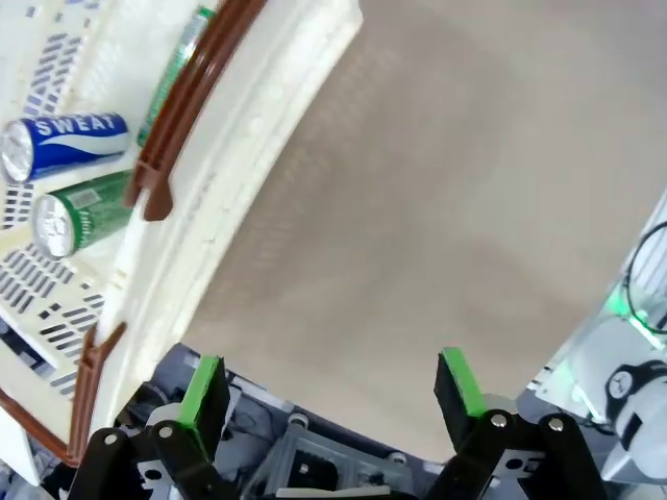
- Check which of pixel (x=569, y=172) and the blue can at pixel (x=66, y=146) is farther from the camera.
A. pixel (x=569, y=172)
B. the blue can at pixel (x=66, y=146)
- A
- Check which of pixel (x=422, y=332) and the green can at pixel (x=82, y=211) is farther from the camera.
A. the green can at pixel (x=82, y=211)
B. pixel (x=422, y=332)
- B
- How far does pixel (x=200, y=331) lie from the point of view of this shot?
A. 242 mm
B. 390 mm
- B
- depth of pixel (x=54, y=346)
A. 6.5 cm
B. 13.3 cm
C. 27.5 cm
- C
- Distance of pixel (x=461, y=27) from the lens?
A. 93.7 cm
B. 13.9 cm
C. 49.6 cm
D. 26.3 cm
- D
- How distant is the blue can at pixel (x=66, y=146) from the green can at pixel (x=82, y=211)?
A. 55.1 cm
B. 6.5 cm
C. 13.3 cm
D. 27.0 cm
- B
